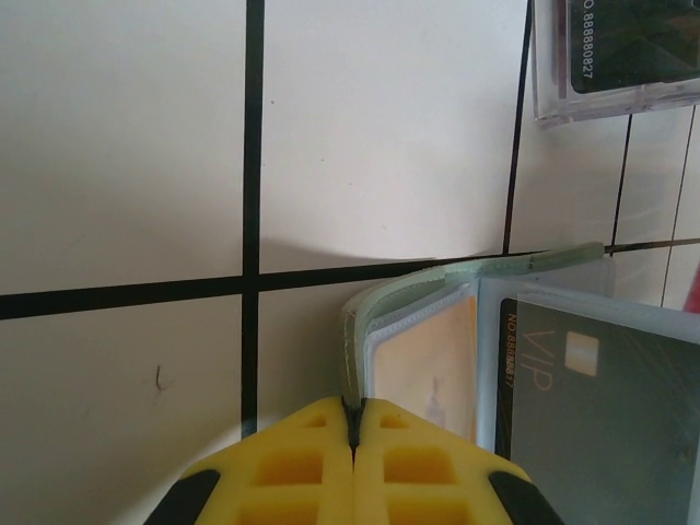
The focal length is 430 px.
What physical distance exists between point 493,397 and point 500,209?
0.06 meters

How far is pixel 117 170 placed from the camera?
74 millimetres

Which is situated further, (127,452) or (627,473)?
(627,473)

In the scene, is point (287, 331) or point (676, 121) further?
point (676, 121)

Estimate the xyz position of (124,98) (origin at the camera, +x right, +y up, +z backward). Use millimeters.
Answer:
(-38, 28, -73)

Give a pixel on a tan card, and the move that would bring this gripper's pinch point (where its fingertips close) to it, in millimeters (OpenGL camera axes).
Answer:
[431,377], offset (23, 1, -34)

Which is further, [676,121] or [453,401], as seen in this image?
[676,121]

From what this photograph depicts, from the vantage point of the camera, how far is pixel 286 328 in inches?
4.00

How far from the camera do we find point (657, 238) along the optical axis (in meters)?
0.26

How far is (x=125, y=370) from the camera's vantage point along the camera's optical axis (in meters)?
0.08

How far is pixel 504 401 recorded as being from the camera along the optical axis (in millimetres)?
140

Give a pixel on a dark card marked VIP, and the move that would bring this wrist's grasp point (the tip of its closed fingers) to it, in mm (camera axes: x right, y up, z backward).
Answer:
(597,410), offset (66, -5, -23)

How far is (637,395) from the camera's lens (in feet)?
0.35

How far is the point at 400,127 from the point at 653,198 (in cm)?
20.9

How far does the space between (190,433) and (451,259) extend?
3.48 inches

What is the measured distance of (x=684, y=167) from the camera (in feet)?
0.90

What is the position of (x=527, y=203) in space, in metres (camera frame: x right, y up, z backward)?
(0.067, 0.023, -0.161)

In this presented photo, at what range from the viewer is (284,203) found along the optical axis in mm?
96
